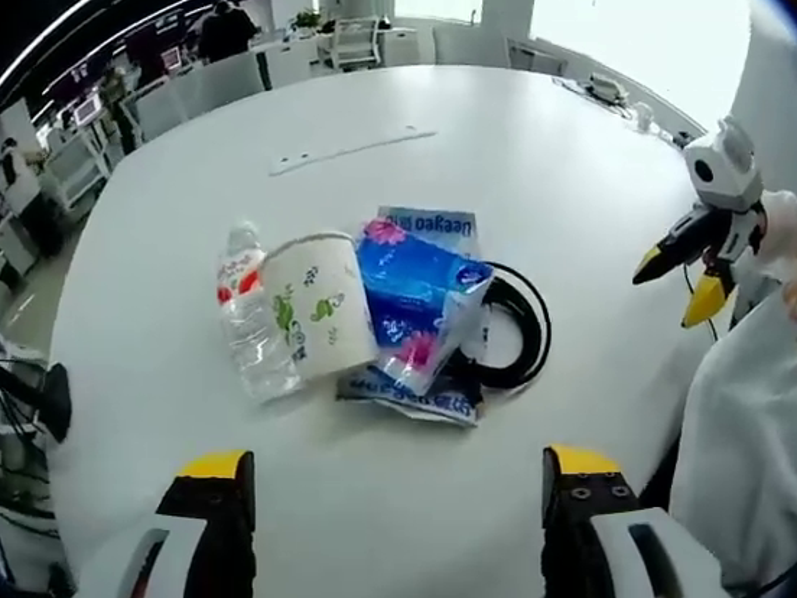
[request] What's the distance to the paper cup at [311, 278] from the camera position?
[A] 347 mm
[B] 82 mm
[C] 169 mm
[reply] [C] 169 mm
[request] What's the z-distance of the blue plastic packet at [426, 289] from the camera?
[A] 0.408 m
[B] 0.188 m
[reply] [B] 0.188 m
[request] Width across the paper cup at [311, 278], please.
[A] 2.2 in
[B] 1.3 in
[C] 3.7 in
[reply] [A] 2.2 in
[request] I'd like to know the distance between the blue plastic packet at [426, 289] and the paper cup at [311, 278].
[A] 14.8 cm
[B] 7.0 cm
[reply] [B] 7.0 cm
